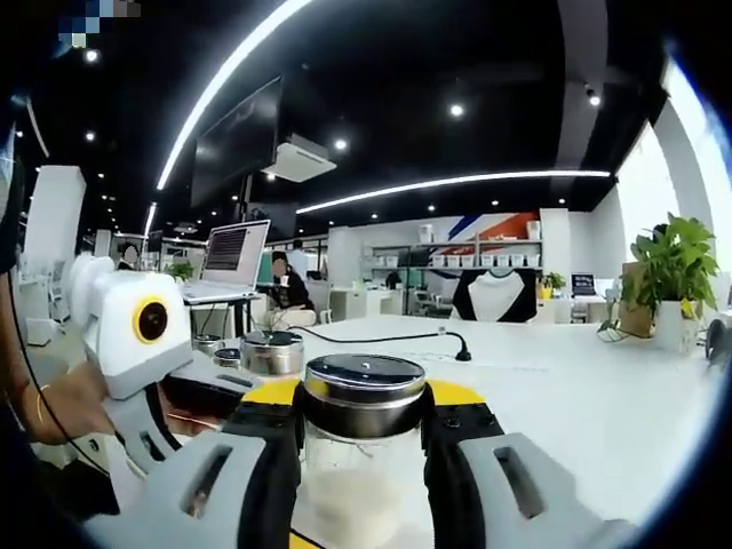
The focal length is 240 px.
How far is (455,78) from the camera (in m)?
1.72

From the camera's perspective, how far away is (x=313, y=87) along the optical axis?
2.02 metres

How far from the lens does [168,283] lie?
110mm

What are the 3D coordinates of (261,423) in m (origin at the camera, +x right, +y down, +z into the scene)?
(-0.034, 0.050, 0.064)

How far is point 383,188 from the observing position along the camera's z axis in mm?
4333

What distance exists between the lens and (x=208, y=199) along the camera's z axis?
2.637 ft

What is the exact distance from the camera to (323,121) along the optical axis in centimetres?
268.8

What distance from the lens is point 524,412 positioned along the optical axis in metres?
0.23

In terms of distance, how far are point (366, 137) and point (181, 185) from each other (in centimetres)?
372.9

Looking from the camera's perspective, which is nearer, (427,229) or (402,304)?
(402,304)

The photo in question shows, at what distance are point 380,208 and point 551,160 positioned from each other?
3915 mm

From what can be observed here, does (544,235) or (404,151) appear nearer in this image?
(404,151)

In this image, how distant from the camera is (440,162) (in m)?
3.54

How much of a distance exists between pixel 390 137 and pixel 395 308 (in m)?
2.84

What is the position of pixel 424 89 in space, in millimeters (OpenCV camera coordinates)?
(669, -1987, 1991)

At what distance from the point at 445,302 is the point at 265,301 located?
3200mm

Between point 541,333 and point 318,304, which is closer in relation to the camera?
point 541,333

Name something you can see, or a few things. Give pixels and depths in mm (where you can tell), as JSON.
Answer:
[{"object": "white table", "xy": [572, 400]}, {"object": "seasoning bottle", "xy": [364, 440], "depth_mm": 80}]
